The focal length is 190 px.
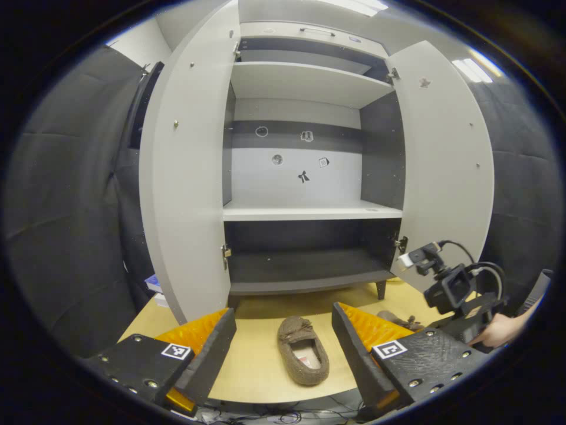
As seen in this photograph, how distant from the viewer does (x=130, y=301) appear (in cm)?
58.6

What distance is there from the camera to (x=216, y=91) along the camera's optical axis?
0.255 metres

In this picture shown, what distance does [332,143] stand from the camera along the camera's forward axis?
602 mm

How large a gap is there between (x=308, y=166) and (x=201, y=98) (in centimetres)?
46.1

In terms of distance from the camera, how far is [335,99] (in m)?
0.533

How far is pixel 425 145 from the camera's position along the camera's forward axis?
33.0 centimetres

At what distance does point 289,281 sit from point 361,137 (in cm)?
60.6

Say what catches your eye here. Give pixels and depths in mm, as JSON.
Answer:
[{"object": "shoe cabinet", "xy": [307, 212], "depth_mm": 413}]

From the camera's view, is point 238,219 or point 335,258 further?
point 335,258

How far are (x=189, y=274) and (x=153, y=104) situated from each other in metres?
0.210

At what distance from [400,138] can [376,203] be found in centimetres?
25.1

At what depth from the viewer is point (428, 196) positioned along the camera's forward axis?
1.147ft

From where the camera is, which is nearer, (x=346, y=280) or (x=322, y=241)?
(x=346, y=280)

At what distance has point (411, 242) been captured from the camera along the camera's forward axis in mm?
408

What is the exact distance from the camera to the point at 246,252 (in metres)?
0.651

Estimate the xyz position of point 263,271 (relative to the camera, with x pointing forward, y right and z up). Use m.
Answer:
(0.539, -0.059, -0.200)

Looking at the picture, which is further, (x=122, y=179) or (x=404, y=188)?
(x=122, y=179)

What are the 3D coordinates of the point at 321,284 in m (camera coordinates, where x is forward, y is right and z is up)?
(0.477, 0.108, -0.224)
